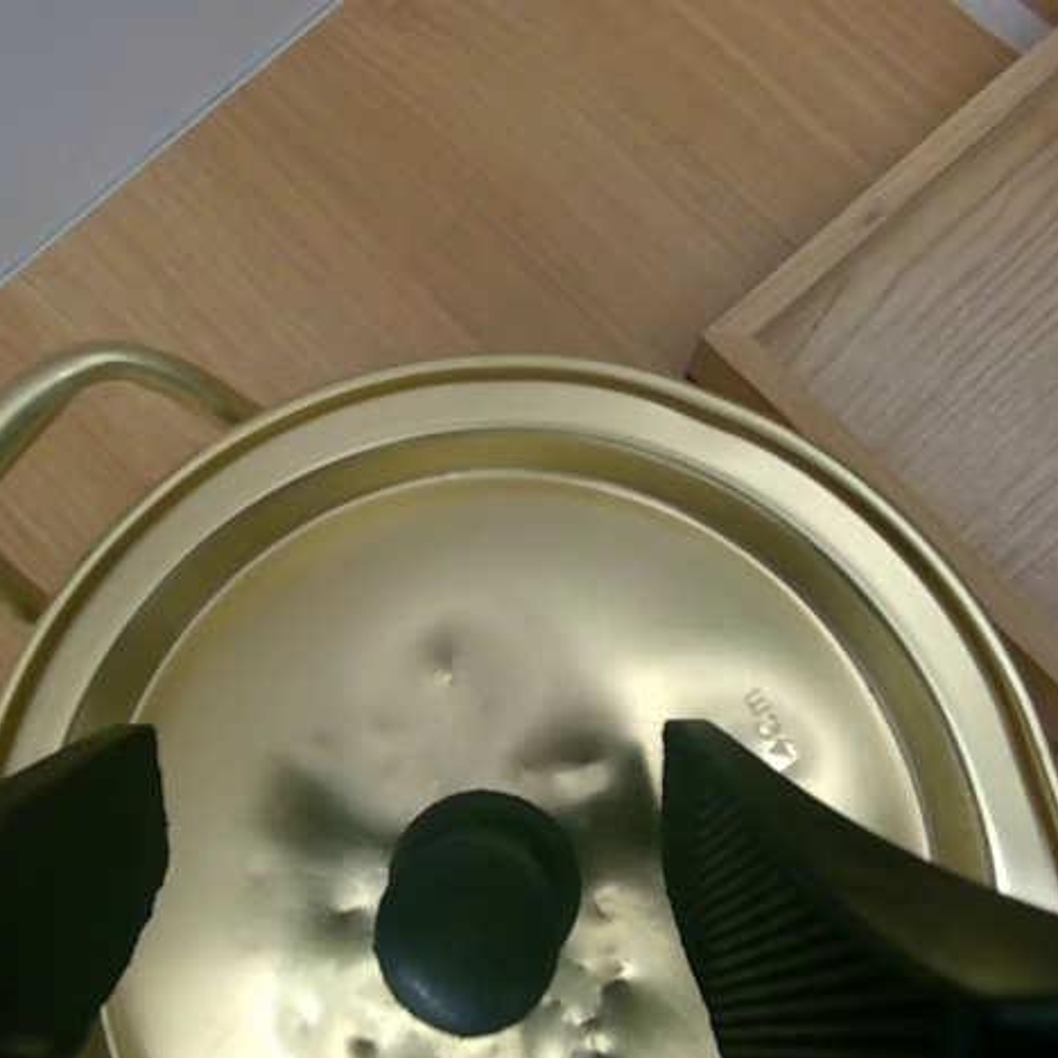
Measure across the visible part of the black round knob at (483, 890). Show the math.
Physical size ~ 3.2 cm
Edge pixels: (437, 1029), (515, 795)
Apparent size = sqrt((515 - 437)**2 + (1029 - 795)**2) = 247 px
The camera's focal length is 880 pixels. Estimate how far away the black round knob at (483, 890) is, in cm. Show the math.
Depth = focal length * physical size / apparent size = 880 * 3.2 / 247 = 11.4 cm
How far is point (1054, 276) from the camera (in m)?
0.208
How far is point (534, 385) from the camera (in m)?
0.144
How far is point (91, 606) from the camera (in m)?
0.143
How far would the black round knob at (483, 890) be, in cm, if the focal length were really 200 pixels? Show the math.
Depth = focal length * physical size / apparent size = 200 * 3.2 / 247 = 2.6 cm
